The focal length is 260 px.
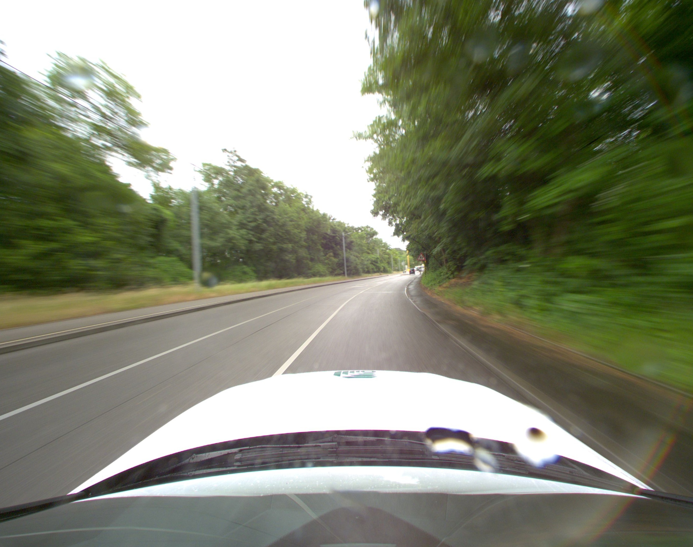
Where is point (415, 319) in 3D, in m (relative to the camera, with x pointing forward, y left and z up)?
(8.49, -2.10, -1.54)

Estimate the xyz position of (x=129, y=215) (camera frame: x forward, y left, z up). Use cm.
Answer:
(1519, 1300, 327)

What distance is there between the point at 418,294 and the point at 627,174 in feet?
37.9

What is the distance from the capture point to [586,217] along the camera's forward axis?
5715mm

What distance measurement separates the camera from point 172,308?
1133cm

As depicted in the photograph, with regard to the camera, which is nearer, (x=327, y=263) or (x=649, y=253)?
(x=649, y=253)

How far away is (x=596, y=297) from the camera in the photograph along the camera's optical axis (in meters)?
4.69

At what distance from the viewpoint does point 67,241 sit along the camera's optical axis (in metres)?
11.5

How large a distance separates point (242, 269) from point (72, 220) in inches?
626

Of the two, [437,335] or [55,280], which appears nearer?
[437,335]

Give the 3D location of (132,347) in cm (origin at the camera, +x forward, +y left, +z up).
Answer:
(558, 471, -160)

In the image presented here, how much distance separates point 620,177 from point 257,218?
2901 cm

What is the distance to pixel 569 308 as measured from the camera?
4.81 m

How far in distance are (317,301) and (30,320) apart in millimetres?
10041

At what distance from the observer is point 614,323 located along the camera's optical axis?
14.9 ft

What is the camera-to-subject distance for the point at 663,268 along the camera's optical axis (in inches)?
147

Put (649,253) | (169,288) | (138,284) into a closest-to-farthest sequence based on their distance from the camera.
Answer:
(649,253) < (169,288) < (138,284)

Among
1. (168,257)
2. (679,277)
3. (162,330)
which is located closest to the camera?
(679,277)

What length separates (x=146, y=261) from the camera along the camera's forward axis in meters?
18.0

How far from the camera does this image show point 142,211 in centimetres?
1716

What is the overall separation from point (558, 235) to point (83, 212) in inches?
750

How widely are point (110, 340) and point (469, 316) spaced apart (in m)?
9.38

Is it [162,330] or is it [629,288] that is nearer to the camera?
[629,288]
